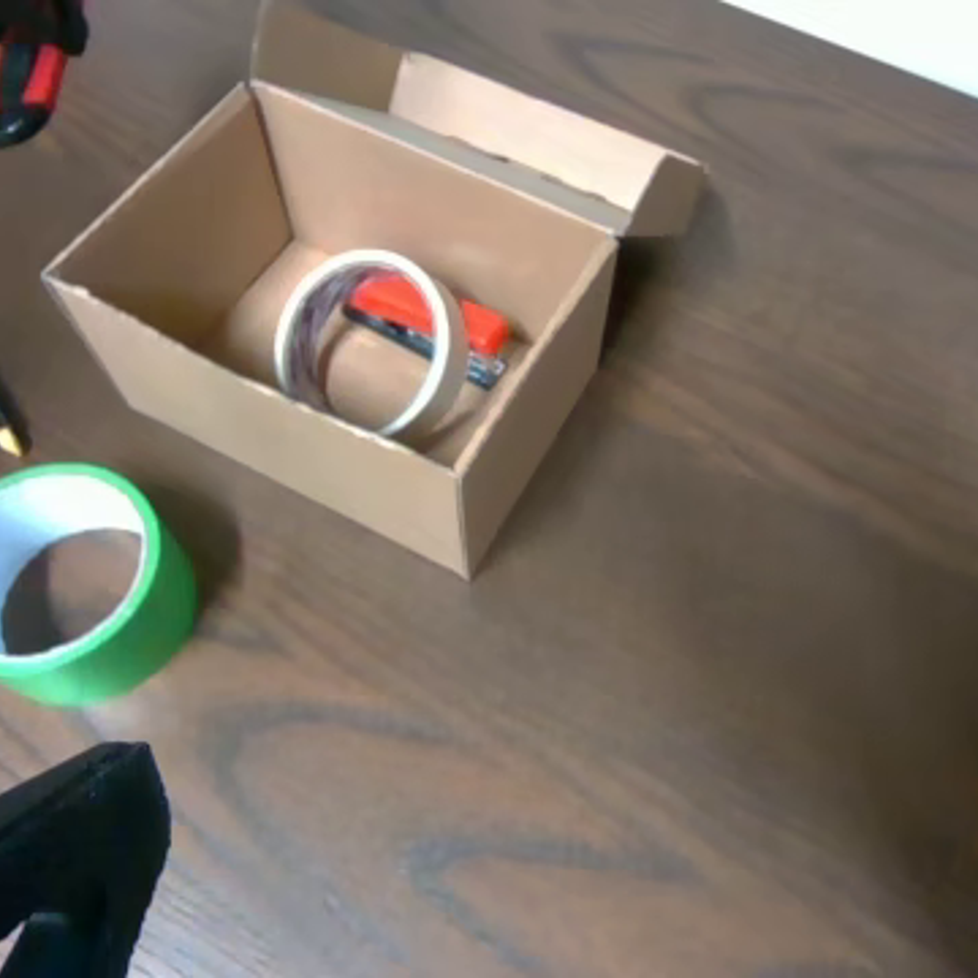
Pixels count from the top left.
Operator: If the gripper must move toward the white tape roll at (441, 384), should it shift right or left in this view?
Robot: Left
Operator: When the green tape roll at (44, 503) and the white tape roll at (441, 384) are slid together sideways, which edge of the green tape roll at (44, 503) makes contact, right or left?
Robot: Right
